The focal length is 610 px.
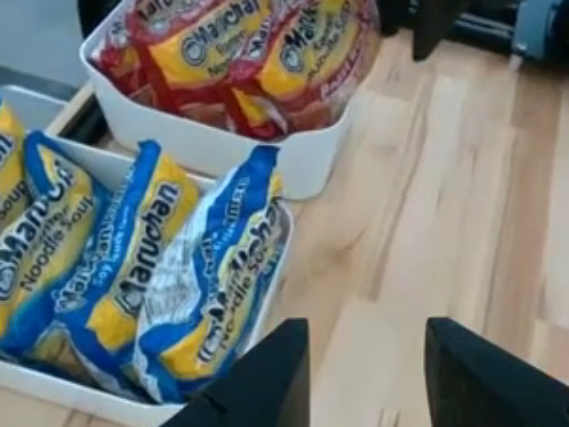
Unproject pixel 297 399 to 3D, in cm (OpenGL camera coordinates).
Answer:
(0.2, -2.5, -8.1)

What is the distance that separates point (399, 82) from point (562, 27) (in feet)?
0.548

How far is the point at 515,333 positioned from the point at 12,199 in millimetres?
337

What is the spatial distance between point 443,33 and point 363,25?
60 millimetres

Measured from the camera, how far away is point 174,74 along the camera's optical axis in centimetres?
44.3

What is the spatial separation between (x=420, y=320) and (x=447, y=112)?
0.744 ft

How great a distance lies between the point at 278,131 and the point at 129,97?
4.70 inches

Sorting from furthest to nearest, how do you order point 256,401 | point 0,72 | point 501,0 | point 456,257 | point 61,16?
point 61,16 > point 0,72 > point 456,257 > point 501,0 > point 256,401

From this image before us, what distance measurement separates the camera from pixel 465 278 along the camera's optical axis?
447 mm

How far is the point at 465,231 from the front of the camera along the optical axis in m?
0.476

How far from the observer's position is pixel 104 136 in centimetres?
51.0

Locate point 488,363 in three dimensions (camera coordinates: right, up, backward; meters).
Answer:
(0.029, -0.021, -0.083)

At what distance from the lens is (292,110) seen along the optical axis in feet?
1.335

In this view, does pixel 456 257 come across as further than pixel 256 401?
Yes

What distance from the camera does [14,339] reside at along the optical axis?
32.2 centimetres

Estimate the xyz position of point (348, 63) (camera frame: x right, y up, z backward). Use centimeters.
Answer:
(4.5, 10.3, -42.3)

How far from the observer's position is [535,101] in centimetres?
58.1

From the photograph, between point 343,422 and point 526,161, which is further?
point 526,161

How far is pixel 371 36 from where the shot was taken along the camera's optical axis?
441mm

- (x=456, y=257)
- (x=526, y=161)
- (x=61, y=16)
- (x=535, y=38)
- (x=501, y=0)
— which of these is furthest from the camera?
(x=61, y=16)

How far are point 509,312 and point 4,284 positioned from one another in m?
0.327

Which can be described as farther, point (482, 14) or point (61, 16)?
point (61, 16)

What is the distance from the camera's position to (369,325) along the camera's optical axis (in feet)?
1.374
